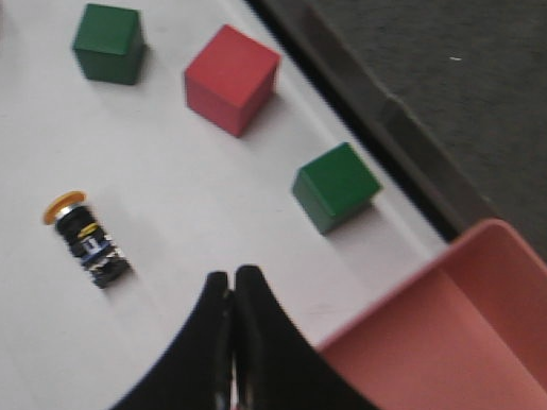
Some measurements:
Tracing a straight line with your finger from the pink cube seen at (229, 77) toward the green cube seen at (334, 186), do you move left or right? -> right
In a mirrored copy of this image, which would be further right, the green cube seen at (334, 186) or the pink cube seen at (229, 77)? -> the pink cube
